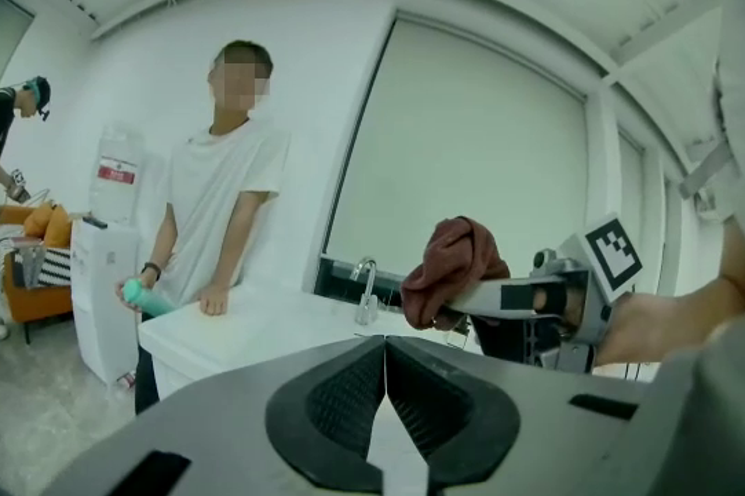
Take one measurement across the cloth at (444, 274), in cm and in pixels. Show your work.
Physical size ≈ 9.9 cm
Edges: (404, 311), (491, 234)
Size in pixels = sqrt((491 - 404)^2 + (311 - 234)^2) = 116 px
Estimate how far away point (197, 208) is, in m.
0.521
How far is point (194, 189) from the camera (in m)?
0.519
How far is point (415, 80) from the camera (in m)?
0.981
